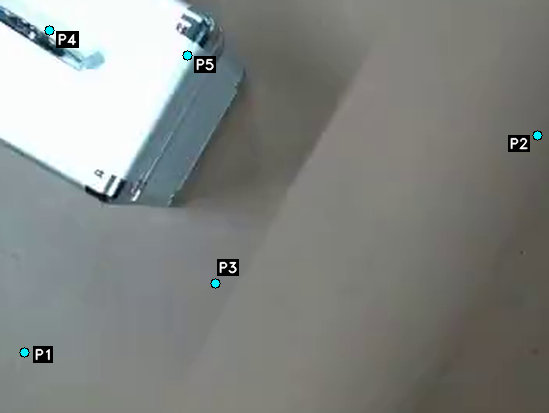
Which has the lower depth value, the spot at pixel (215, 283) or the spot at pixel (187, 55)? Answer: the spot at pixel (187, 55)
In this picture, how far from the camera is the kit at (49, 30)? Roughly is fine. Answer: 467 millimetres
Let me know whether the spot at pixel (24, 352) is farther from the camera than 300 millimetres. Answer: yep
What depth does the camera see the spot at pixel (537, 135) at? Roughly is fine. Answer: 577 millimetres
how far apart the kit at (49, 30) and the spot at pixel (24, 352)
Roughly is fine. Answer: 329 millimetres
